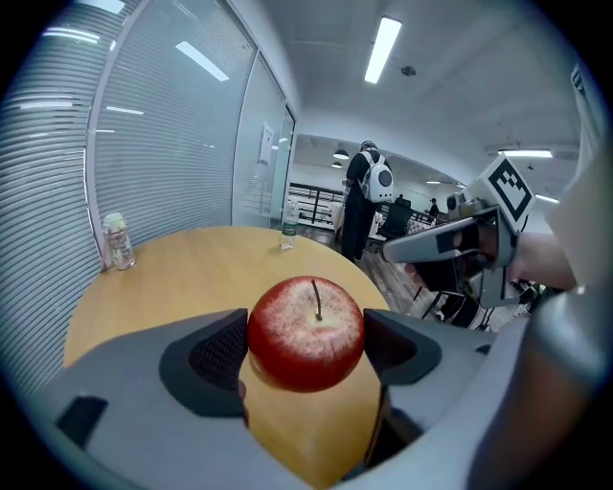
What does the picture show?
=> A gripper holds a piece of fruit above a round wooden table in an office-like room, with a person standing in the background.
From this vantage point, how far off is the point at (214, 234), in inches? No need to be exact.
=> 25
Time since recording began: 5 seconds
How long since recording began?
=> It has been 5 seconds since recording began.
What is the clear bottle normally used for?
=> It is normally used to hold a drink such as water.
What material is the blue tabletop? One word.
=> Wood-coloured, not blue.
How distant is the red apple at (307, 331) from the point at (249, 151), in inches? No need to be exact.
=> 67
